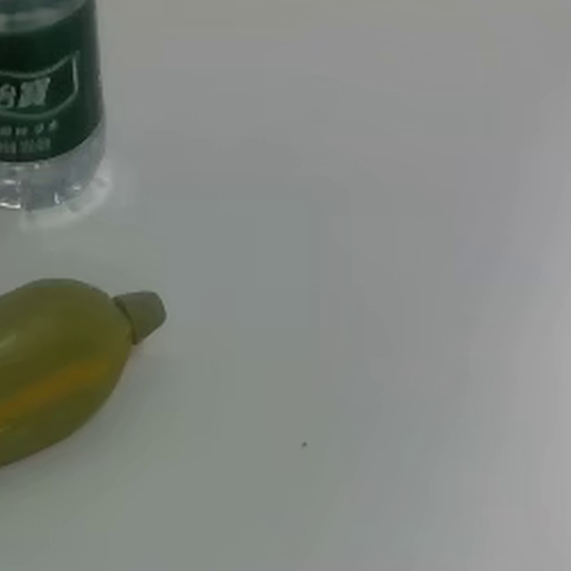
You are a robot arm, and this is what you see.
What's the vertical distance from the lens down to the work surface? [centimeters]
The camera is at 35.9 centimeters.
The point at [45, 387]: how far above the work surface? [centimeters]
Its height is 2.9 centimeters.
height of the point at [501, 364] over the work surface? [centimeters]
Its height is 0.0 centimeters.
